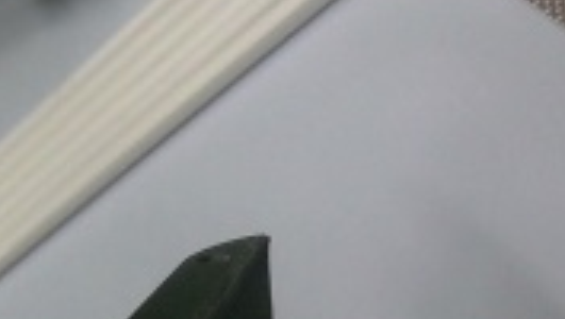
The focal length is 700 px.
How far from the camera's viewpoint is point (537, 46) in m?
0.152

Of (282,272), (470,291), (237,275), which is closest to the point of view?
(237,275)

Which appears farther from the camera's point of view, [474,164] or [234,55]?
[234,55]

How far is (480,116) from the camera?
150mm

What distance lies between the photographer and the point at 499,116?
0.147 metres

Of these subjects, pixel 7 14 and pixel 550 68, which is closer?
pixel 550 68

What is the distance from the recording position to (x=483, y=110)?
0.150 m

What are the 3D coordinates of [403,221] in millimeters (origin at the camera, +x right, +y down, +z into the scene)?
(26, 13, 145)

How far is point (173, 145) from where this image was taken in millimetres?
189

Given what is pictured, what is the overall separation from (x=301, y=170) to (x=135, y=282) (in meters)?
0.047

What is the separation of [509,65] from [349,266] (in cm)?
5.8

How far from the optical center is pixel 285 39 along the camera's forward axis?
7.48 inches

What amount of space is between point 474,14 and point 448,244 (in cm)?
6.0

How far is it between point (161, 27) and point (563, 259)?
5.12 inches

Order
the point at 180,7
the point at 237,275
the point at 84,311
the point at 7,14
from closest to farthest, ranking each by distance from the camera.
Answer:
the point at 237,275
the point at 84,311
the point at 180,7
the point at 7,14

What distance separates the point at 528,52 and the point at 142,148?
100 mm

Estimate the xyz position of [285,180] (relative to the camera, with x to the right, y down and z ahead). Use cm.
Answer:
(0.1, 0.5, 16.5)

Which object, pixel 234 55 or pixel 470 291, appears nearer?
pixel 470 291

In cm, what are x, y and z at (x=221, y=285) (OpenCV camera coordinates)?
(-0.7, 1.5, 8.4)

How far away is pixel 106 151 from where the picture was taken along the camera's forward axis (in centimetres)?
19.3

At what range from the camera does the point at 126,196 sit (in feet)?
0.615

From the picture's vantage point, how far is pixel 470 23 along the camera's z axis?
6.46 inches

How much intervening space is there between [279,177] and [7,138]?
0.087m
